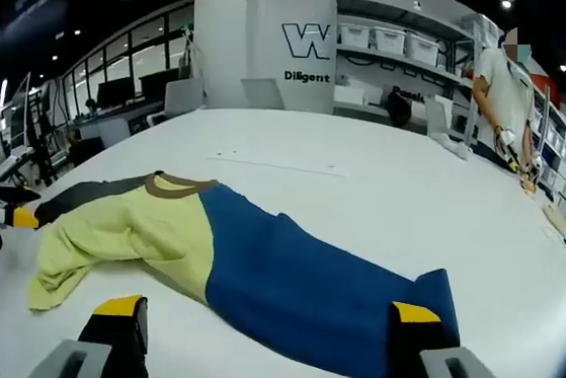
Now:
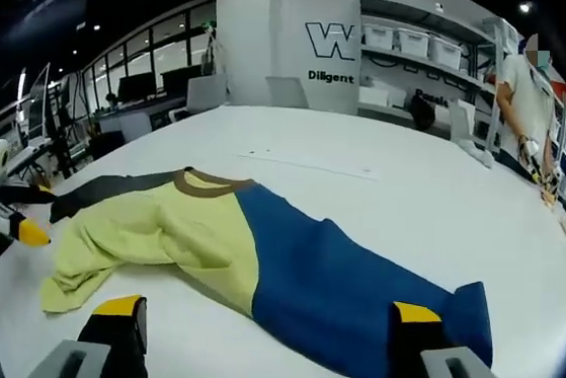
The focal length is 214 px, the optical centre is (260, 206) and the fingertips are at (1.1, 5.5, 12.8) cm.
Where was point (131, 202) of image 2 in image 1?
[104, 205]
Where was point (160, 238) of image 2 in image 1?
[129, 236]
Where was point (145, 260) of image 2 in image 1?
[115, 257]
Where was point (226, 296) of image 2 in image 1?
[181, 284]
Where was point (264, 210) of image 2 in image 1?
[225, 208]
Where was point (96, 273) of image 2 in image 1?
[75, 271]
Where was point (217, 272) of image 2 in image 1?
[175, 263]
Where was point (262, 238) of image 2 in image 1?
[221, 233]
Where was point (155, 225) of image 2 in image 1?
[124, 225]
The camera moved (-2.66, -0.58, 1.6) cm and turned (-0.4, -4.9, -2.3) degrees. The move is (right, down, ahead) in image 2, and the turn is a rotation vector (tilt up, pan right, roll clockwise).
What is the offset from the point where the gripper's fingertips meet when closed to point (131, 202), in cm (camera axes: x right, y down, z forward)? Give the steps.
Same point in image 1: (104, 205)
Lens distortion: too large to triangulate
Estimated depth ~ 22.6 cm
Right of the camera ~ -15.8 cm
Down from the camera ~ -0.5 cm
From the fingertips = (right, down, depth) - fingertips = (-15.8, -0.5, 22.6) - (1.1, 5.5, 12.8) = (-16.9, -6.0, 9.8) cm
Would the fingertips close on that exact spot? no
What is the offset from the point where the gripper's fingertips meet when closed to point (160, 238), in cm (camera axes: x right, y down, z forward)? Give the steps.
Same point in image 1: (129, 236)
Lens distortion: too large to triangulate
Estimated depth ~ 18.6 cm
Right of the camera ~ -9.5 cm
Down from the camera ~ 3.1 cm
From the fingertips = (right, down, depth) - fingertips = (-9.5, 3.1, 18.6) - (1.1, 5.5, 12.8) = (-10.6, -2.4, 5.8) cm
Would the fingertips close on that exact spot? no
